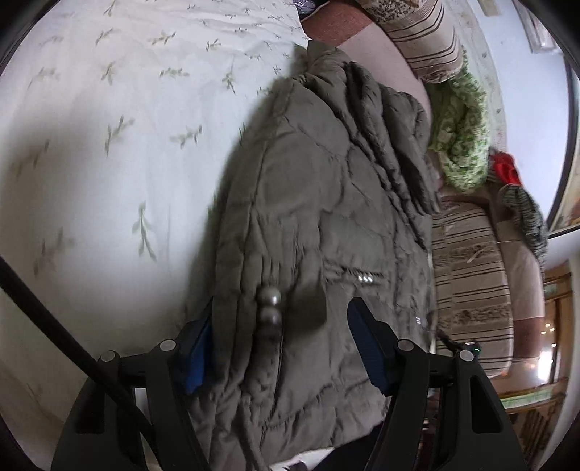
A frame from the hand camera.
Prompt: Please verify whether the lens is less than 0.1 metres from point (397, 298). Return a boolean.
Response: false

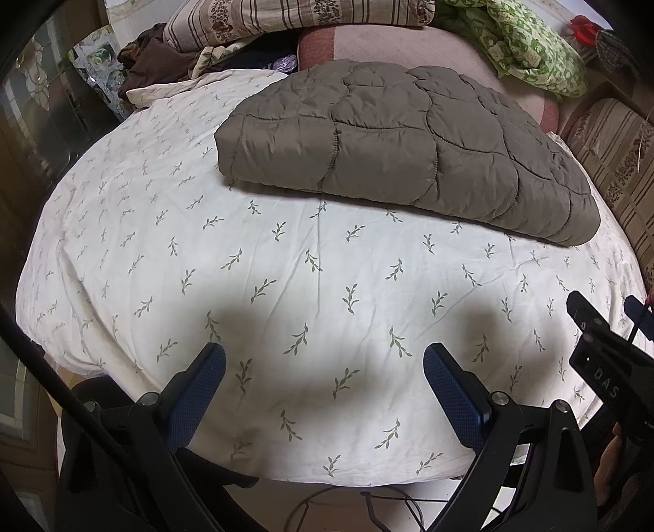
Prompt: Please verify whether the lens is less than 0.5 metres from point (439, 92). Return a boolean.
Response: true

